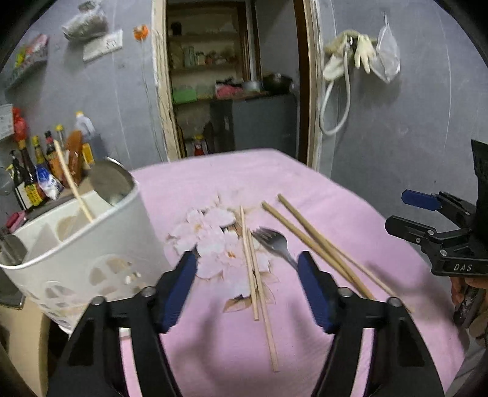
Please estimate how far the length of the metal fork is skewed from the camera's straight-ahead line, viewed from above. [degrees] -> 32
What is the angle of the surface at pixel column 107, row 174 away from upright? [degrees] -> 3
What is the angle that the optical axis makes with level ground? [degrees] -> 33
